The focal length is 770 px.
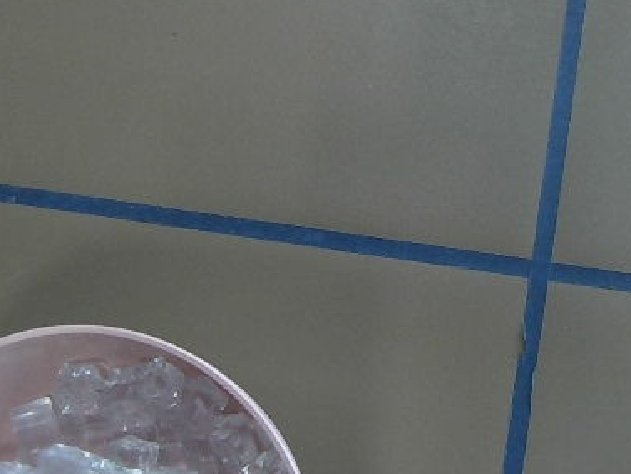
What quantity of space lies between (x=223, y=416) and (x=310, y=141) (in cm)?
15.3

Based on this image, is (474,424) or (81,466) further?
(474,424)

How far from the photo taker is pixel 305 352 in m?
0.413

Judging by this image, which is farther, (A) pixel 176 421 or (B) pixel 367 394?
(B) pixel 367 394

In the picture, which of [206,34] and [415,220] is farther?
[206,34]

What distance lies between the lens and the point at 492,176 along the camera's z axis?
40.9 cm

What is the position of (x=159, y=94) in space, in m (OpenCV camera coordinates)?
(-0.086, -0.079, 0.441)

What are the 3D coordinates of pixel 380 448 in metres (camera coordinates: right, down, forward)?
(0.034, 0.110, 0.402)

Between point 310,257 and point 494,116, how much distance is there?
0.411 ft

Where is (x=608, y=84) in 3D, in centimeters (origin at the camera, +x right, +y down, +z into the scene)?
(15.8, -8.2, 40.5)

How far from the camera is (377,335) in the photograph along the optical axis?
40.8 centimetres

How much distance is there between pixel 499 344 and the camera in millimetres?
399

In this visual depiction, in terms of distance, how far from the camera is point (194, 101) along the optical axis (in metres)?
0.438

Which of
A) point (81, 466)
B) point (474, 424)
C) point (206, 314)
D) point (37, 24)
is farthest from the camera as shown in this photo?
point (37, 24)

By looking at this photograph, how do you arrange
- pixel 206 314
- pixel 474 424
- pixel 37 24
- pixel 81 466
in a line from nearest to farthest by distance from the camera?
pixel 81 466 < pixel 474 424 < pixel 206 314 < pixel 37 24

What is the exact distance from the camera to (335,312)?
413 mm

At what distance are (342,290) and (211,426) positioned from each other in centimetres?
9.7

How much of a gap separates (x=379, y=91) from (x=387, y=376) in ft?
0.506

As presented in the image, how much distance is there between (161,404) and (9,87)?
206mm

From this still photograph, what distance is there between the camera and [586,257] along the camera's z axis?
0.397 meters

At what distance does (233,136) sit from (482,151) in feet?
0.448

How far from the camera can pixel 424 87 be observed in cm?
42.0

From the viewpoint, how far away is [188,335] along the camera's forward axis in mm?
423
